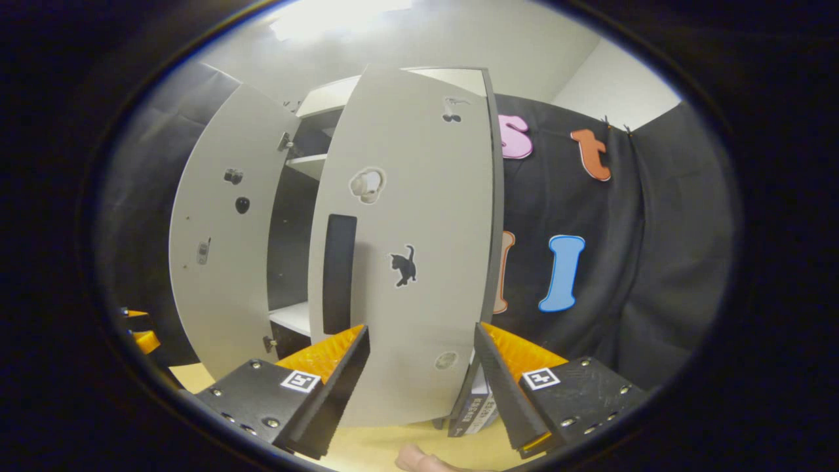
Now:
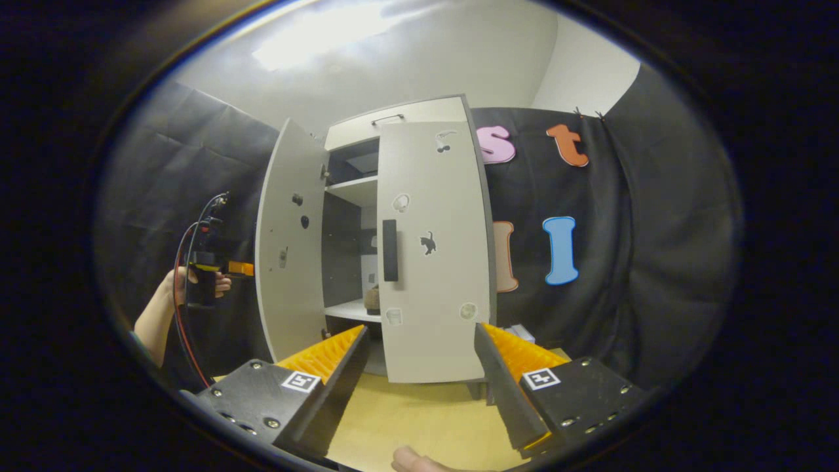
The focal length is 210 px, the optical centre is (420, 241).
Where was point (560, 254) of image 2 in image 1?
[560, 277]
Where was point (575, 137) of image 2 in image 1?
[601, 147]
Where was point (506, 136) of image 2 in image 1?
[524, 129]
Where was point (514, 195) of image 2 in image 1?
[521, 201]
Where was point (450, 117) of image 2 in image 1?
[466, 87]
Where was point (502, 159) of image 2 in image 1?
[515, 155]
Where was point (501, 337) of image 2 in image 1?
on the gripper
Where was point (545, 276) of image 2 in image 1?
[539, 302]
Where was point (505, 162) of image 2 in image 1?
[518, 159]
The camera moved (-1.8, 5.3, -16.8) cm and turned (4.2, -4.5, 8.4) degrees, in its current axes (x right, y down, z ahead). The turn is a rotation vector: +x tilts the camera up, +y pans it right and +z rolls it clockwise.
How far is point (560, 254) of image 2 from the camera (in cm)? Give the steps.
Match in image 1: (560, 277)
Lens distortion: too large to triangulate
Depth by eye ≈ 72.3 cm
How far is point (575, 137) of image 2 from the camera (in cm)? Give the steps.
Match in image 1: (601, 147)
Lens distortion: too large to triangulate
Depth by eye ≈ 70.4 cm
